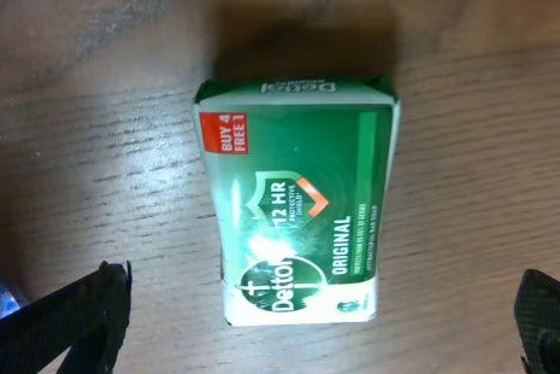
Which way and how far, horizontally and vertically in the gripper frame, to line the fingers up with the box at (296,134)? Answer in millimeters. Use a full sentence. The in-plane displacement from the gripper axis to the box at (296,134) amounts to 6 millimeters to the left and 34 millimeters up.
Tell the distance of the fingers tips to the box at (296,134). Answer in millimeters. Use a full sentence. Distance from the claw tips to the box at (296,134) is estimated at 41 millimeters.
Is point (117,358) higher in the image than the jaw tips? No.
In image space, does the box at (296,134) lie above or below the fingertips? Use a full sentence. In the photo, the box at (296,134) is above the fingertips.
